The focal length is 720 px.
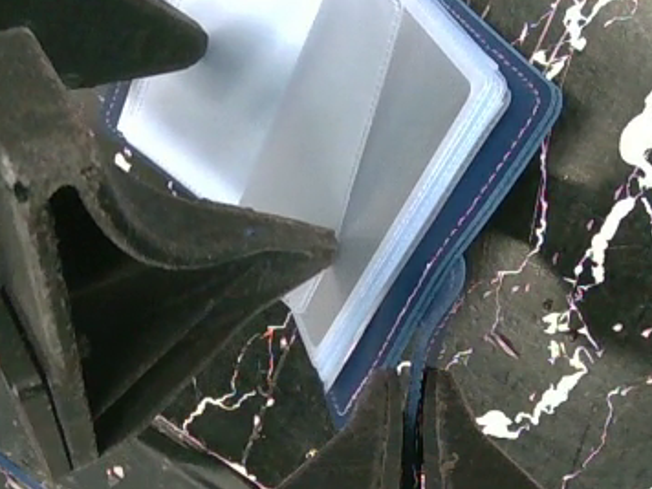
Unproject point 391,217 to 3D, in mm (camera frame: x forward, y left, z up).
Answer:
(172, -16, 6)

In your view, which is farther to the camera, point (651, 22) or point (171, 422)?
point (171, 422)

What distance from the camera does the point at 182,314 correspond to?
15.7 centimetres

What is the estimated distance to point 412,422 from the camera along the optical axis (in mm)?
111

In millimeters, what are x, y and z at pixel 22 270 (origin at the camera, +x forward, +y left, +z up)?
(100, 40, -4)

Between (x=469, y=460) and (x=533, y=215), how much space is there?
0.405ft

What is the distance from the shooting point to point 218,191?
24.2 centimetres

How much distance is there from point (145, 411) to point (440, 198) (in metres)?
0.08

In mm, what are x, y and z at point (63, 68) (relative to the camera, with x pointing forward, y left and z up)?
(210, 71, 48)

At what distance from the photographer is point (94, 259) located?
0.395ft

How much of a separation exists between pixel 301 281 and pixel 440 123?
0.181 feet

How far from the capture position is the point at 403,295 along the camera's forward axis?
0.547ft

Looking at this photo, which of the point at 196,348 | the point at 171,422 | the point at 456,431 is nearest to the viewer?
the point at 456,431

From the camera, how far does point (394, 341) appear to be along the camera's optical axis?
0.17m

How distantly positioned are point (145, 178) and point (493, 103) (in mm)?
156

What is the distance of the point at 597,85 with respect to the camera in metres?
0.19

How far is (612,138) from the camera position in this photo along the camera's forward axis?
0.19 meters

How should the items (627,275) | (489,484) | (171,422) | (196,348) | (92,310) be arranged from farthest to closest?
(171,422) > (627,275) > (196,348) > (92,310) > (489,484)

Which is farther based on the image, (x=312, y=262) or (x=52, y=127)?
(x=312, y=262)

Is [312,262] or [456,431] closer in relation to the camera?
[456,431]

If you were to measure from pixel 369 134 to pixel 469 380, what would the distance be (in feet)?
0.29

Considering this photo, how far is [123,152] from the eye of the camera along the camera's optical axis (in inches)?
10.72

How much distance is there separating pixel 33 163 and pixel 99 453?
9.5 cm
